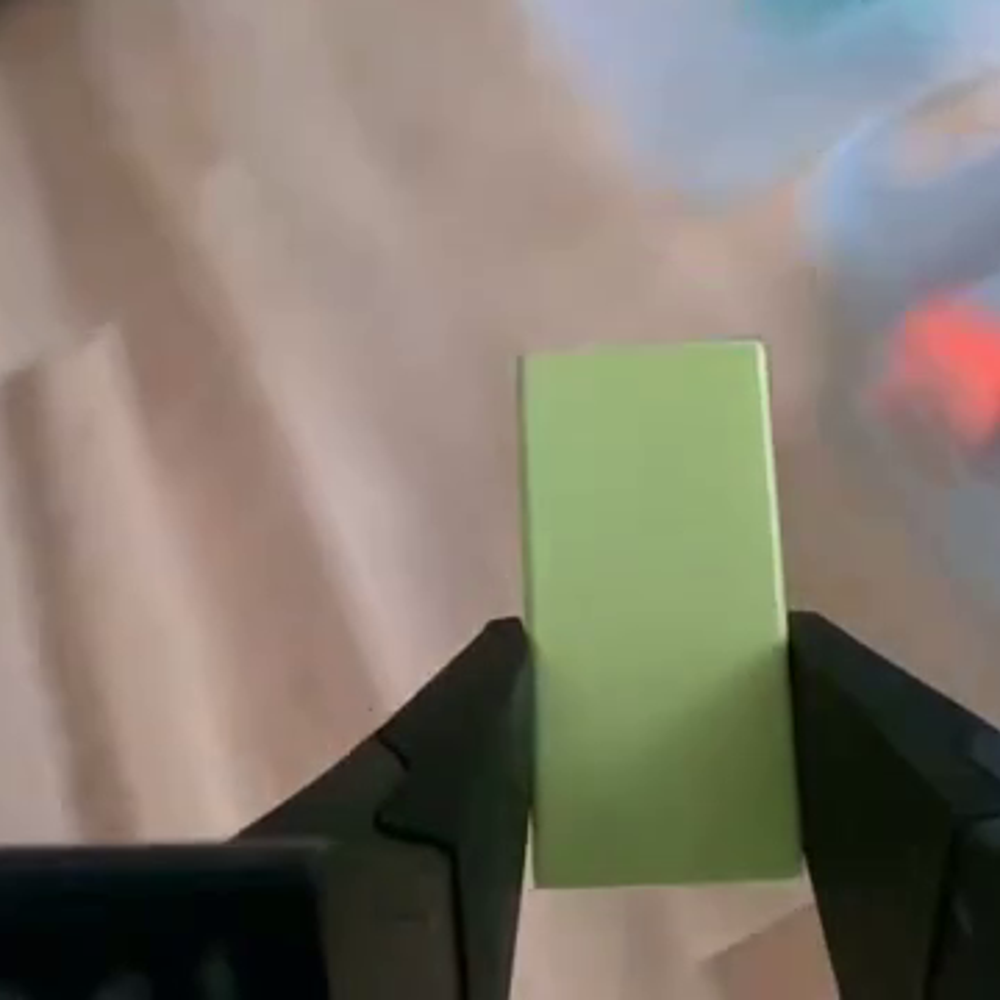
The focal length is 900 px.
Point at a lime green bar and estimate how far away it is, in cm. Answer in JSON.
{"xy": [665, 809], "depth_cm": 9.4}
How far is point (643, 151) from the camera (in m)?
0.305
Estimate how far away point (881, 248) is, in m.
0.242
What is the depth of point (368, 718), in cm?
23.7
